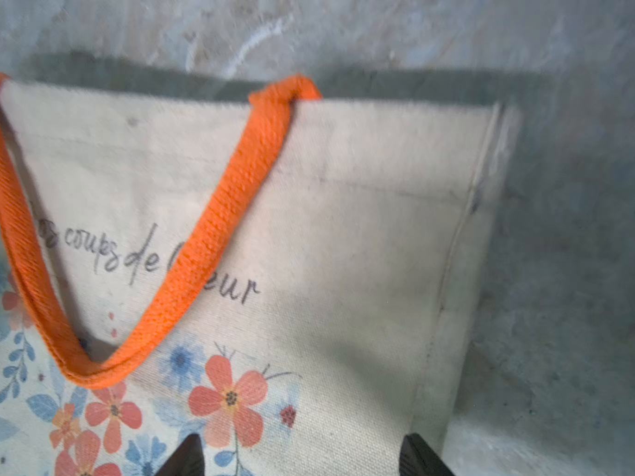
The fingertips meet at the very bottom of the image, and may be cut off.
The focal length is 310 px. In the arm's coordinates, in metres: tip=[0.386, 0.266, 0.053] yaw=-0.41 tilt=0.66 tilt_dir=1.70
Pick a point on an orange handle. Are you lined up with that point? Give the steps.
Orange handle: at (255, 155)
Going straight down, the gripper lands at: (329, 416)
Gap right in the picture: about -0.024 m
Gap up in the picture: about 0.098 m
Picture right, in the arm's axes = (cos(yaw), sin(yaw)) = (cos(-0.41), sin(-0.41)) = (0.917, -0.399)
Picture up, in the arm's axes = (-sin(yaw), cos(yaw)) = (0.399, 0.917)
Move = gap right * picture right + gap up * picture up = -0.024 * (0.917, -0.399) + 0.098 * (0.399, 0.917) = (0.017, 0.099) m
New position = tip + move = (0.386, 0.266) + (0.017, 0.099) = (0.403, 0.365) m
Distance to move = sqrt(0.017^2 + 0.099^2) = 0.100 m
Lined up (within 0.02 m)? 0.100 >= 0.02, so no
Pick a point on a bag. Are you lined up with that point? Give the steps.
Bag: at (314, 350)
Going straight down, the gripper lands at: (329, 416)
Gap right in the picture: about -0.005 m
Gap up in the picture: about 0.025 m
Picture right, in the arm's axes = (cos(yaw), sin(yaw)) = (cos(-0.41), sin(-0.41)) = (0.917, -0.399)
Picture up, in the arm's axes = (-sin(yaw), cos(yaw)) = (0.399, 0.917)
Move = gap right * picture right + gap up * picture up = -0.005 * (0.917, -0.399) + 0.025 * (0.399, 0.917) = (0.005, 0.025) m
New position = tip + move = (0.386, 0.266) + (0.005, 0.025) = (0.391, 0.291) m
Distance to move = sqrt(0.005^2 + 0.025^2) = 0.025 m
Lined up (within 0.02 m)? 0.025 >= 0.02, so no
